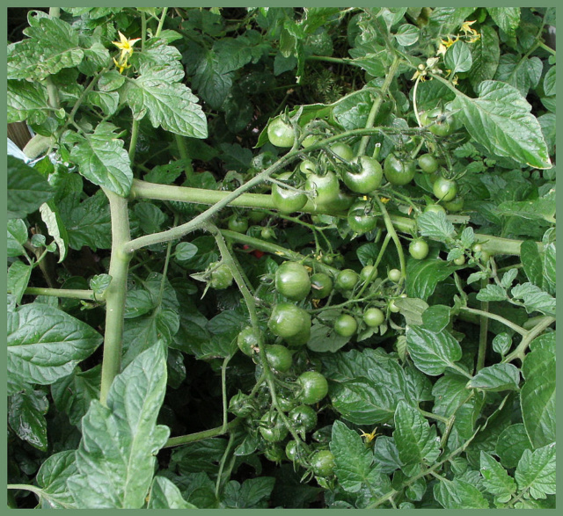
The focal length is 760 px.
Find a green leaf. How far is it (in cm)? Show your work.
Location: (122, 438)
Endpoints: (98, 508), (159, 341)
Apparent size = sqrt((159 - 98)^2 + (508 - 341)^2) = 178 px
Real size ≈ 9.0 cm
Depth = focal length * real size / apparent size = 760 * 9.0 / 178 = 38.4 cm
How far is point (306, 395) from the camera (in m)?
0.483
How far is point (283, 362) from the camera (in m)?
0.488
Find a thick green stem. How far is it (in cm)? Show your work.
Location: (115, 292)
Endpoints: (105, 403), (120, 197)
Apparent size = sqrt((120 - 105)^2 + (403 - 197)^2) = 207 px
Real size ≈ 13.6 cm
Depth = focal length * real size / apparent size = 760 * 13.6 / 207 = 49.9 cm
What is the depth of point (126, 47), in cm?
51.4
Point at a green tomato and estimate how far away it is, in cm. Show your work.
Location: (364, 175)
Endpoints: (347, 186), (380, 164)
Apparent size = sqrt((380 - 347)^2 + (186 - 164)^2) = 40 px
Real size ≈ 2.4 cm
Depth = focal length * real size / apparent size = 760 * 2.4 / 40 = 45.6 cm
